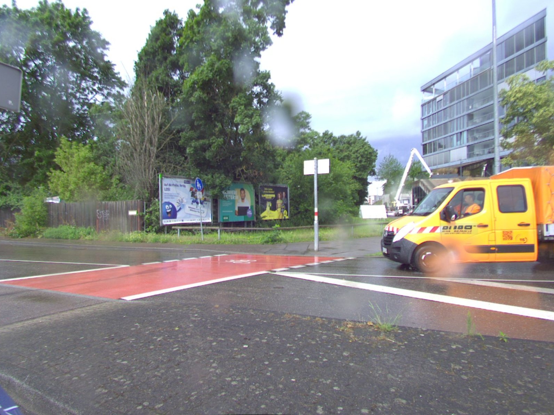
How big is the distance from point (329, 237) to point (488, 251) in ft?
31.3

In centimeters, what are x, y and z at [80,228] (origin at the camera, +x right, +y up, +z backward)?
(-1122, -117, -1908)

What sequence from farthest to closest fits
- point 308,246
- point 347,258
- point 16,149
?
point 16,149 > point 308,246 > point 347,258

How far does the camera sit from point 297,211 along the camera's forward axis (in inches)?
1173

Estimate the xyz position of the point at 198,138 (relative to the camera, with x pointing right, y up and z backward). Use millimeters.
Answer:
(-5037, 4299, -21929)

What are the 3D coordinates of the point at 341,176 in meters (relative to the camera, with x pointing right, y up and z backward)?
(5.45, 2.54, -29.82)

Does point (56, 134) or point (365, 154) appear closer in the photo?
point (56, 134)

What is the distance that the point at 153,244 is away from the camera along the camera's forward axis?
15672 mm

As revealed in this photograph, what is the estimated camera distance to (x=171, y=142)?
21681 millimetres

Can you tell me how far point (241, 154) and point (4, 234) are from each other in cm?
1648

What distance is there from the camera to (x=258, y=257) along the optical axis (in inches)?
460

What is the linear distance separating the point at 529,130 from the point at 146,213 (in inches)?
730

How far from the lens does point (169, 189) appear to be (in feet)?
60.1

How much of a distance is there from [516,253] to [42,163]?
132ft

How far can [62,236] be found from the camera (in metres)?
18.7

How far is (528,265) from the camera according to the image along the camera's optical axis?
827 cm

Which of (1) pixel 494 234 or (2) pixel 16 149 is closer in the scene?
(1) pixel 494 234

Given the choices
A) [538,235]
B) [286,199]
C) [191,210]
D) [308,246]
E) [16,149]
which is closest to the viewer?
[538,235]

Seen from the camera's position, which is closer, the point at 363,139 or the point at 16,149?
the point at 16,149

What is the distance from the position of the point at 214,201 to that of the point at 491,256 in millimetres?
17571

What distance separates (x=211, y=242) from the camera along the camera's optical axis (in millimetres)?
15338

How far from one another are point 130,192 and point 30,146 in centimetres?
1794

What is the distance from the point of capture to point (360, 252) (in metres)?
12.8
